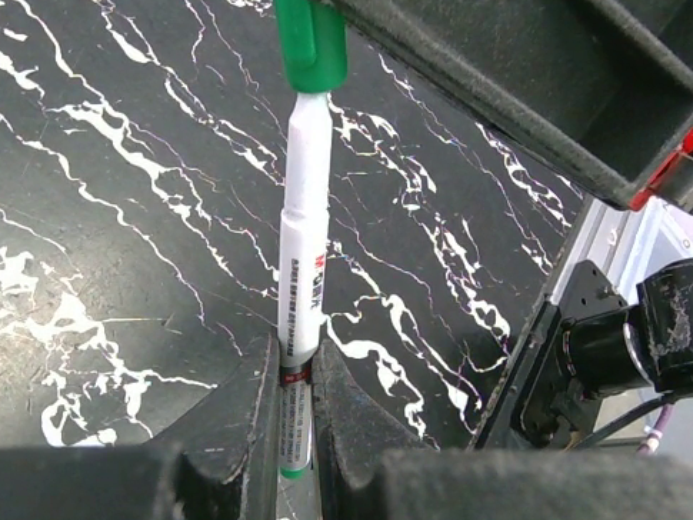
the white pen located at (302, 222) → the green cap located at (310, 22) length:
39 mm
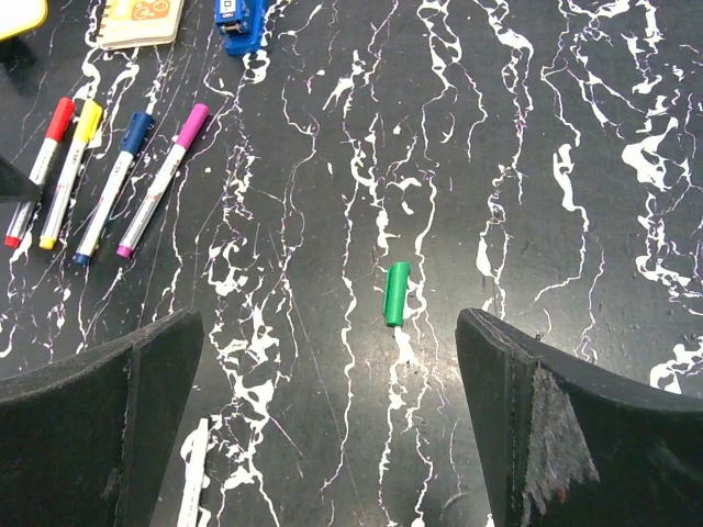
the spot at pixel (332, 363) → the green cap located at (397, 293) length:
62 mm
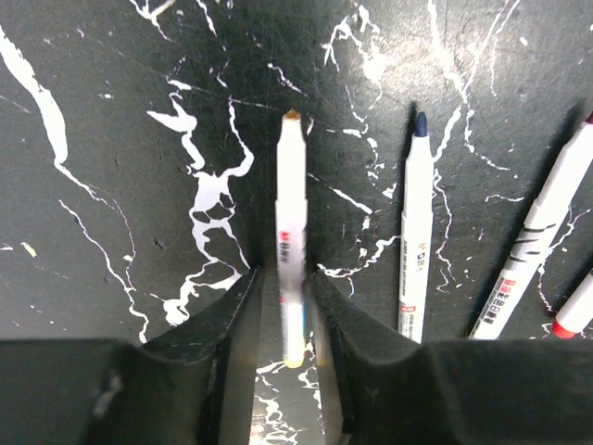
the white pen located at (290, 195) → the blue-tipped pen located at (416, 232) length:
45 mm
